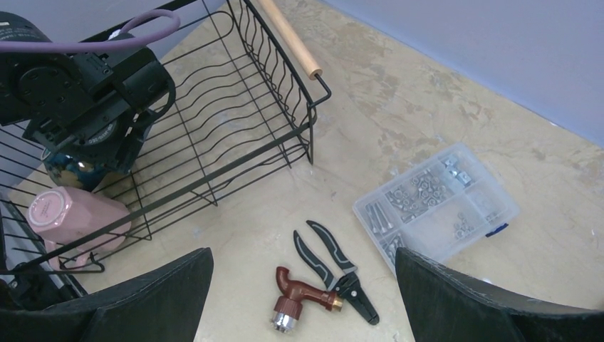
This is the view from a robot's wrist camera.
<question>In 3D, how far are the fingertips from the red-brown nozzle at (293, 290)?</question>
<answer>32.2 cm</answer>
